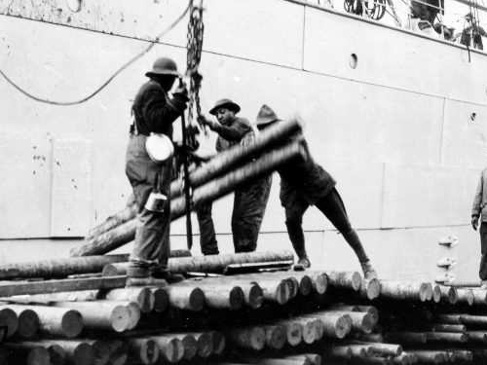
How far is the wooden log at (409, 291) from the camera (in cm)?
633.6
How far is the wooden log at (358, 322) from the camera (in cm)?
587.9
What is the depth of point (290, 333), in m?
5.453
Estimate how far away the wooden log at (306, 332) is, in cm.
552.3
